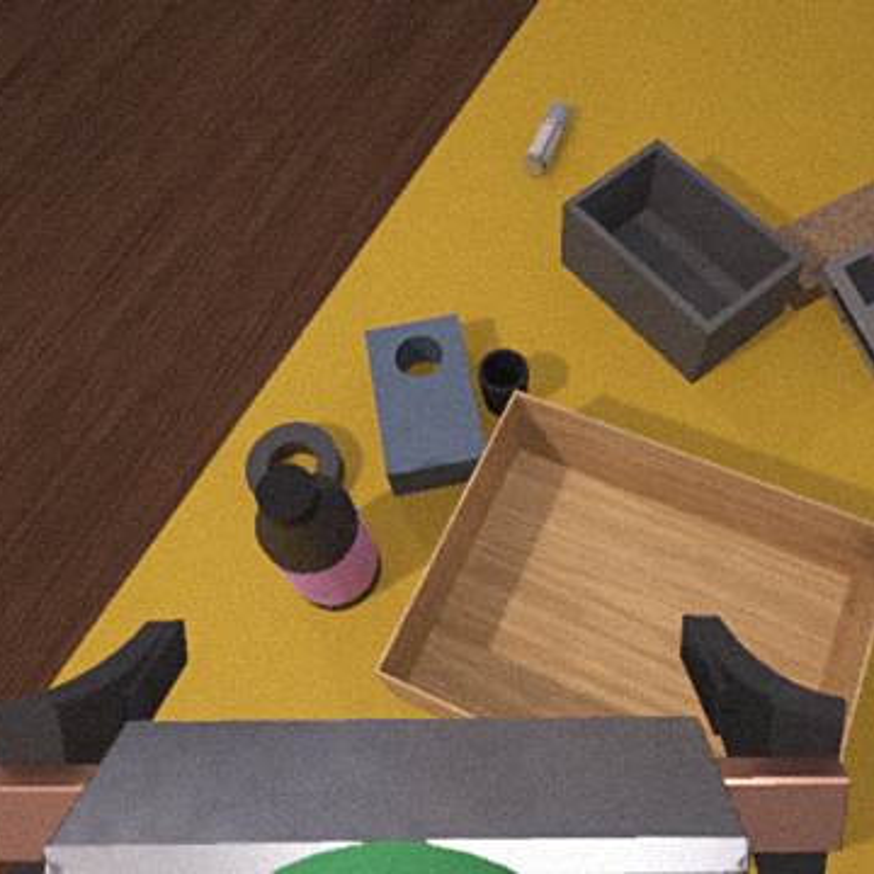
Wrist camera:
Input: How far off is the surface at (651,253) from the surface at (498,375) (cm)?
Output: 15cm
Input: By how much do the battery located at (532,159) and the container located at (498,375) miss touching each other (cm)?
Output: 18cm
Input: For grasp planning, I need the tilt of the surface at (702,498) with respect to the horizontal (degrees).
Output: 90 deg
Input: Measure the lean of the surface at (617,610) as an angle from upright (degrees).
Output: 90 deg
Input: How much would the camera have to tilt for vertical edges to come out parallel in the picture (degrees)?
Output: 63 deg
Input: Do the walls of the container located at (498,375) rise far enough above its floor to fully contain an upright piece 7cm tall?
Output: No
